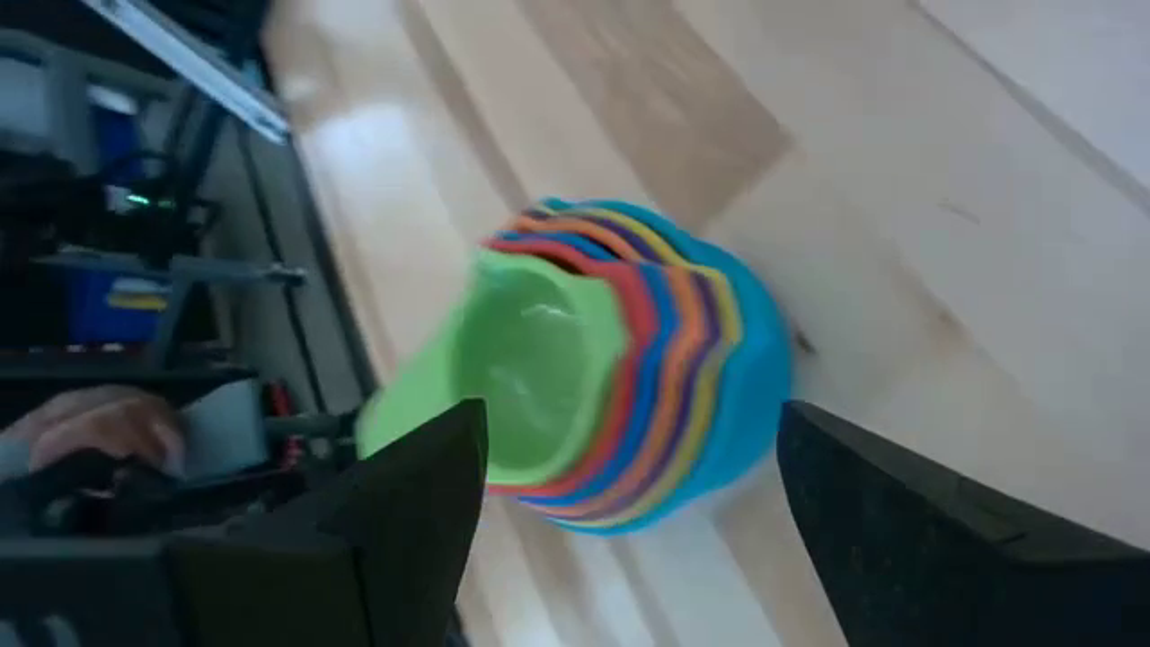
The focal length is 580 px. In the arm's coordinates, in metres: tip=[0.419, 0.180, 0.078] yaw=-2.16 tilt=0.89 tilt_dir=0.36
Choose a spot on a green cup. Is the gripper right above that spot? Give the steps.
Green cup: at (521, 376)
Spot straight below the gripper: (698, 423)
Error right in the picture ≈ -0.045 m
Error up in the picture ≈ 0.010 m
Picture right, in the arm's axes = (cos(yaw), sin(yaw)) = (cos(-2.16), sin(-2.16)) = (-0.556, -0.831)
Picture up, in the arm's axes = (-sin(yaw), cos(yaw)) = (0.831, -0.556)
Move = error right · picture right + error up · picture up = -0.045 · (-0.556, -0.831) + 0.010 · (0.831, -0.556) = (0.033, 0.032) m
Target = tip + move = (0.419, 0.180) + (0.033, 0.032) = (0.452, 0.212) m
Distance to move = √(0.033² + 0.032²) = 0.046 m
Lined up (within 0.02 m)? 0.046 ≥ 0.02, so no
